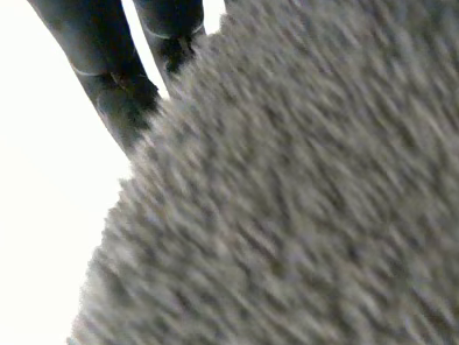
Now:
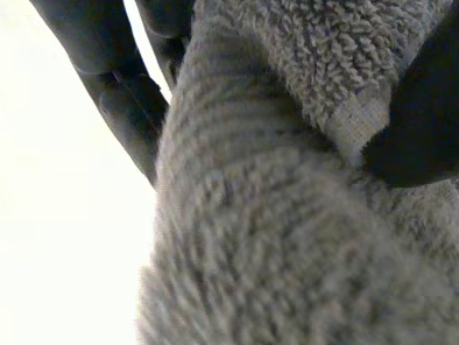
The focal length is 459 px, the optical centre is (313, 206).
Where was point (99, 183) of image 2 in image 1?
out of view
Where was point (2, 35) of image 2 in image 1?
out of view
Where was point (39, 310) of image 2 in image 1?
out of view
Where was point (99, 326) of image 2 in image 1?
out of view
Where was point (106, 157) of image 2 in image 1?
out of view
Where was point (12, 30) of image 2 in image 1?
out of view
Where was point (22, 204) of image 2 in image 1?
out of view
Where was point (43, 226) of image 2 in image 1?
out of view
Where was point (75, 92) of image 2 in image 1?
out of view
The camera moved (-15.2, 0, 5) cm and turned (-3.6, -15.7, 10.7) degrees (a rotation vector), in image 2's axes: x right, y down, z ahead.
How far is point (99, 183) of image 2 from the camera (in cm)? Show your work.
Same point in image 1: out of view, so can't triangulate
Estimated depth ≈ 52.4 cm
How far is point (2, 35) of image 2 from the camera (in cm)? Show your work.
Same point in image 1: out of view, so can't triangulate
Estimated depth ≈ 47.0 cm
